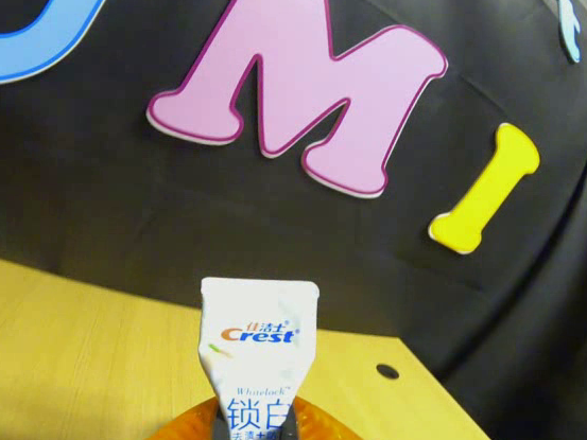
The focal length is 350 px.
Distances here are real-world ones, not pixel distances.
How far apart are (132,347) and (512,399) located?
3.233 ft

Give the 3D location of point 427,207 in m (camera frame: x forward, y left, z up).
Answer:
(0.565, -0.235, 0.029)

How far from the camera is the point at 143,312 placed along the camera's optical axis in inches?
19.52

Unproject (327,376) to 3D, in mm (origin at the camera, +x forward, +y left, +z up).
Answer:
(525, -65, -304)

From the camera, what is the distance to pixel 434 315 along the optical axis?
0.73 meters

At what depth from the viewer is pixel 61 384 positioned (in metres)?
0.28

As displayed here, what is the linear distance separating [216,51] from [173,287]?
0.42 m

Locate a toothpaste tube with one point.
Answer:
(258, 344)

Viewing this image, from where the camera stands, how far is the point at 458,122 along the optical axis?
1.641 ft

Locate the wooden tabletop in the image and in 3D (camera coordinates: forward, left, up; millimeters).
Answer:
(6, 391), at (220, 306, -204)

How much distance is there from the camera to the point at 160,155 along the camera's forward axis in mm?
414

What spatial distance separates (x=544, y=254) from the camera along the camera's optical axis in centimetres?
74.1

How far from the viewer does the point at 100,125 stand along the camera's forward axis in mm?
368

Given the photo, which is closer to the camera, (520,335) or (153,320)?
(153,320)

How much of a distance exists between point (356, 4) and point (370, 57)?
9.3cm

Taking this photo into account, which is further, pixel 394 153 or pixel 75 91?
pixel 394 153

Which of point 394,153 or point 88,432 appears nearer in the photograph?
point 88,432

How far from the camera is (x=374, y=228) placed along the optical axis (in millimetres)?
557

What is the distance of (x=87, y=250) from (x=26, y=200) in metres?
0.14
